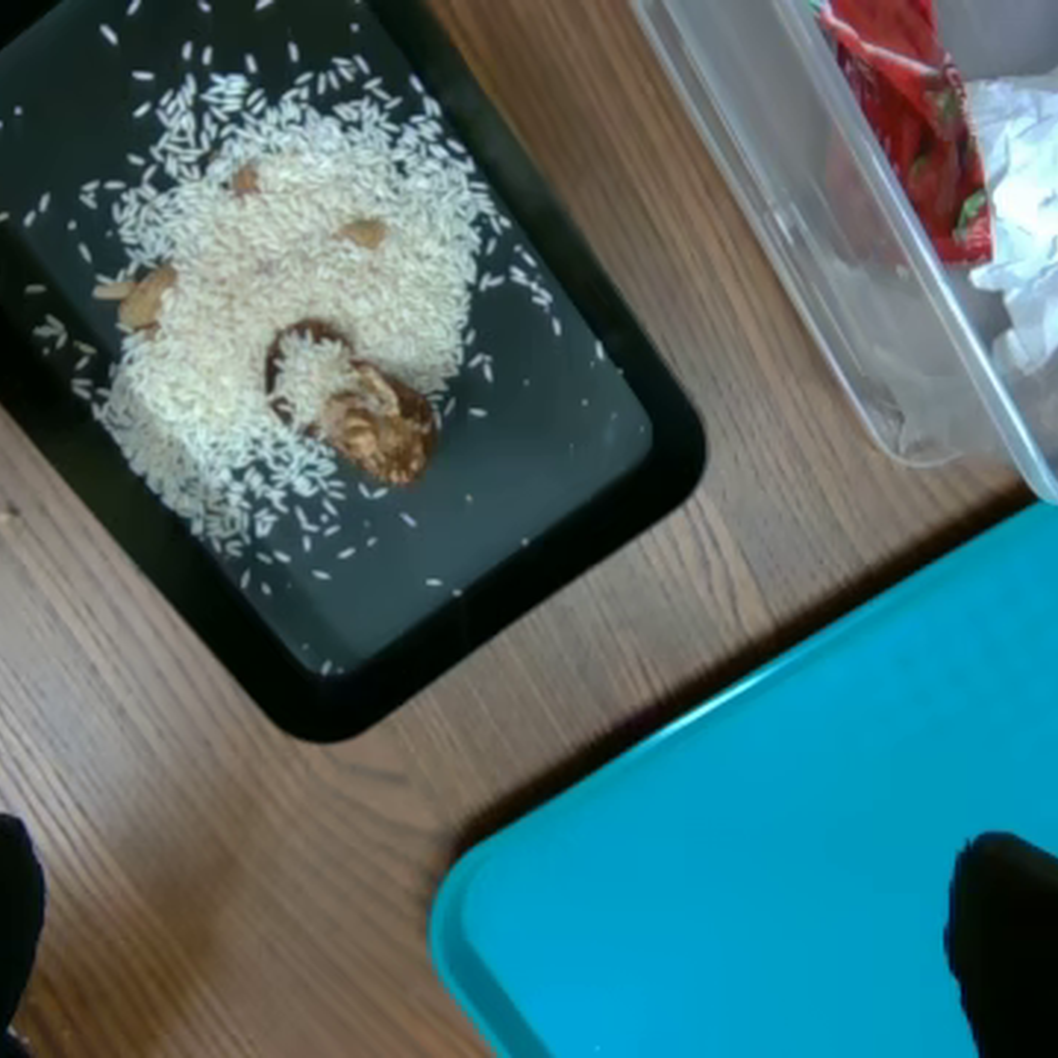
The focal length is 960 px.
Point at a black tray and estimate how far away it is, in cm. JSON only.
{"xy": [565, 471], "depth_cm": 36.6}
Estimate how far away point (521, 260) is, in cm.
34.7
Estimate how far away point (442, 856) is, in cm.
39.8
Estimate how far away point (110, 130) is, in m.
0.326
